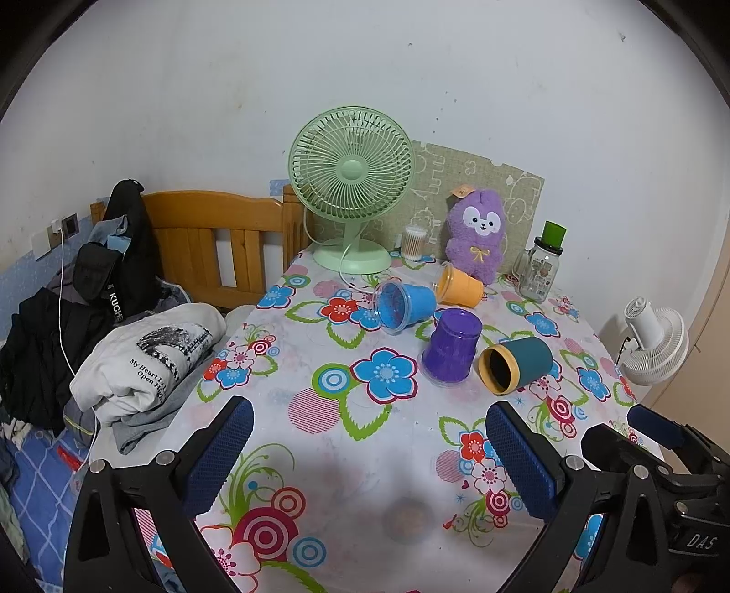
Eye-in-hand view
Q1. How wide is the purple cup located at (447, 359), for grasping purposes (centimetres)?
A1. Looks like 6.0 centimetres.

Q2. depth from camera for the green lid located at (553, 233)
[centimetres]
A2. Roughly 49.1 centimetres.

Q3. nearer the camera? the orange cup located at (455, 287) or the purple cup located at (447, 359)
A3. The purple cup is the nearer one.

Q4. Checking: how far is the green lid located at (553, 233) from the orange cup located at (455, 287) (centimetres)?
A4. About 28.4 centimetres.

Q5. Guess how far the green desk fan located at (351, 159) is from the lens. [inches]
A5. Close to 15.7 inches.

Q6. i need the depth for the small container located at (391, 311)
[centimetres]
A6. About 43.9 centimetres.

